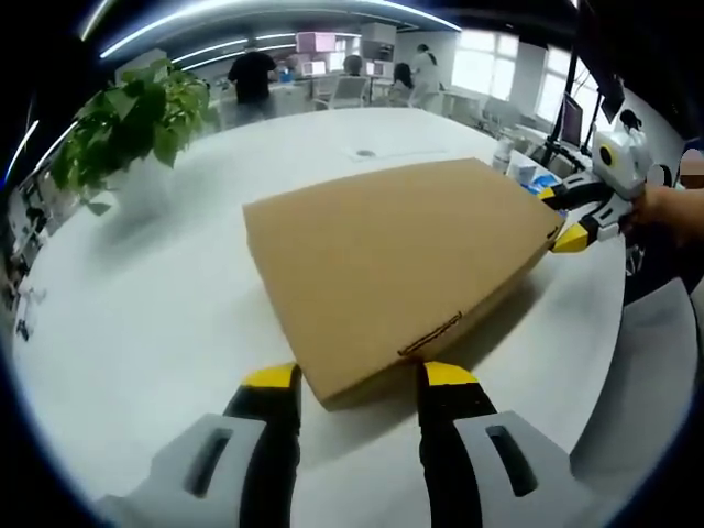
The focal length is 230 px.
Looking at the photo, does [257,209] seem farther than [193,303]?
No

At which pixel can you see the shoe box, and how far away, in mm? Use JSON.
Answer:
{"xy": [396, 259], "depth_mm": 128}

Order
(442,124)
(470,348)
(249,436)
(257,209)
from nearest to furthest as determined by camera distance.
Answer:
(249,436), (257,209), (470,348), (442,124)

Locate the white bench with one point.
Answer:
[154, 319]

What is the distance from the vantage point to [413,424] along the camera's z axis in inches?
5.61

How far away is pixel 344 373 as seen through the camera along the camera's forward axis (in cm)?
8.6

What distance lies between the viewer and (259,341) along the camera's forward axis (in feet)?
0.60

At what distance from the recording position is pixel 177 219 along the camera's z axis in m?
0.30

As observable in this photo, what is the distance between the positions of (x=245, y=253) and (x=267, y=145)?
0.41 metres

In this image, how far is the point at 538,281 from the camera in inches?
9.62

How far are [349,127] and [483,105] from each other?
185.22 inches

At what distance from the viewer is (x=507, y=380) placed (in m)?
0.16

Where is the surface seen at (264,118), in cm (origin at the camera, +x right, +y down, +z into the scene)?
(-111.7, -167.5, 216.8)

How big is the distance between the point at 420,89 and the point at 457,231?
139.77 inches

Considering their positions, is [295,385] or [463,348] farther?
[463,348]

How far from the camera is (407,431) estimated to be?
0.14 metres

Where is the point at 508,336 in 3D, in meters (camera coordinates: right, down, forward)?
(0.151, 0.075, 0.193)

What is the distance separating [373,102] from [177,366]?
402.6 cm

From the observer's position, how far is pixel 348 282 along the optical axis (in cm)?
11.6
